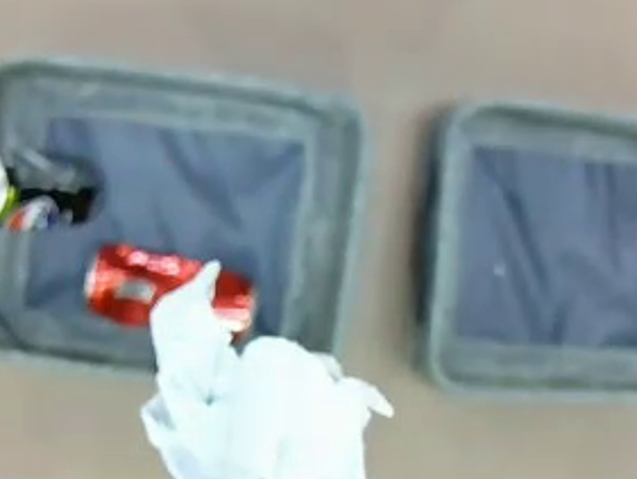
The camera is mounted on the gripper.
measured depth of point 515,153: 27.2 inches.
point 282,330 depth value: 26.1 inches.
point 98,191 observed depth: 25.3 inches.
point 66,443 camera depth: 25.7 inches.
